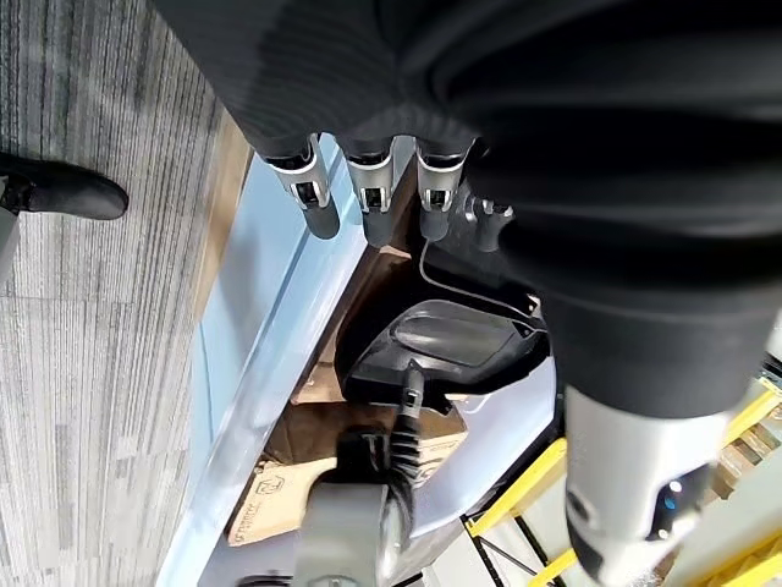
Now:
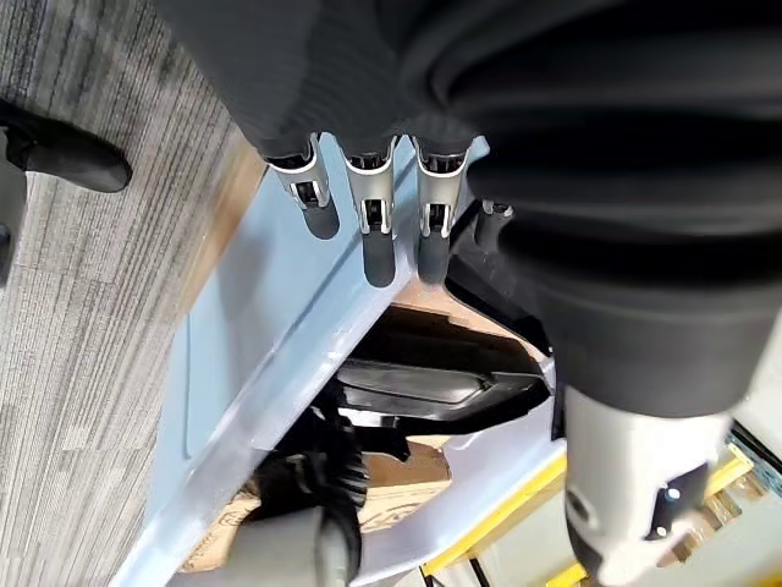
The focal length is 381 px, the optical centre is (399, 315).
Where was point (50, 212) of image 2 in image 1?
[62, 245]
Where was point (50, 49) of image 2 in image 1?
[30, 96]
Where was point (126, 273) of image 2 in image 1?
[142, 291]
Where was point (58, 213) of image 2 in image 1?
[69, 246]
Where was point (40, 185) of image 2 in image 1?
[48, 222]
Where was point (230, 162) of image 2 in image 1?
[214, 175]
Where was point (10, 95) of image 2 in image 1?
[4, 146]
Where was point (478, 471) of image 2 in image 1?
[491, 432]
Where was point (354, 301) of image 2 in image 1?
[305, 297]
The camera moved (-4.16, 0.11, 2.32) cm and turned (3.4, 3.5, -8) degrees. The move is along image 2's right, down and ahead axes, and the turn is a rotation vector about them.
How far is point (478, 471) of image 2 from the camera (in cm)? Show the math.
In image 1: (491, 432)
Lens distortion: small
With the camera's turn undone = (491, 432) rotated by (-3.4, -3.5, 8) degrees = (450, 466)
Parallax in x = 450 - 478 = -28 px
Pixels from centre = 450 - 399 = 51 px
Depth = (focal length * move right - pixels from centre * move ahead) / parallax = (381 * (-4.16) - 51 * 2.32) / (-28) = (-1584.96 - 118.32) / (-28) = -1703.28 / (-28) = 60.8 cm
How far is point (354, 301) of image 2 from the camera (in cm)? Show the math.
In image 1: (305, 297)
Lens distortion: small
With the camera's turn undone = (305, 297) rotated by (-3.4, -3.5, 8) degrees = (282, 305)
Parallax in x = 282 - 354 = -72 px
Pixels from centre = 282 - 399 = -117 px
Depth = (focal length * move right - pixels from centre * move ahead) / parallax = (381 * (-4.16) - (-117) * 2.32) / (-72) = (-1584.96 - (-271.44)) / (-72) = -1313.52 / (-72) = 18.2 cm
